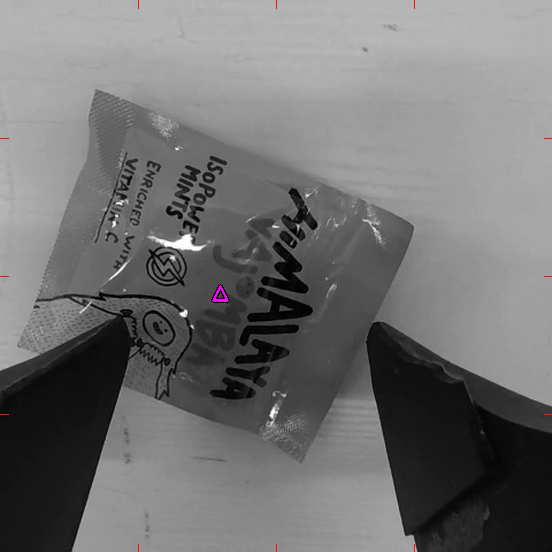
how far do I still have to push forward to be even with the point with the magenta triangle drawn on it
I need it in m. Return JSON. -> {"answer_m": 0.008}
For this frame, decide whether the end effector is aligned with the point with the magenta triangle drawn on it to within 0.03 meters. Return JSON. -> {"answer": true}
